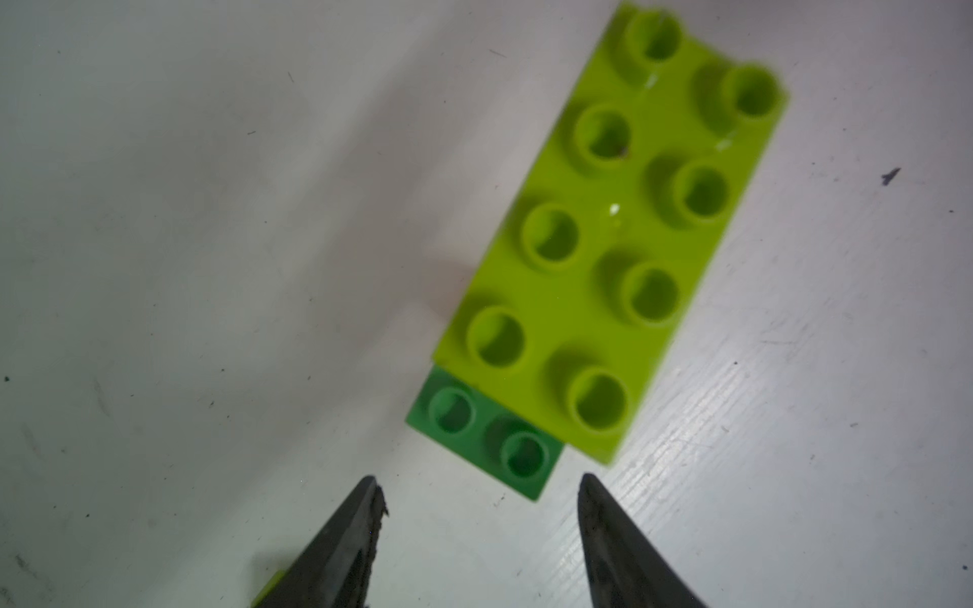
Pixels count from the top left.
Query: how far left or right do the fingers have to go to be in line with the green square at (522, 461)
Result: Roughly 0.3 inches right.
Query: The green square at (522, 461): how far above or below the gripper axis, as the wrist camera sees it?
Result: Roughly 1.1 inches up.
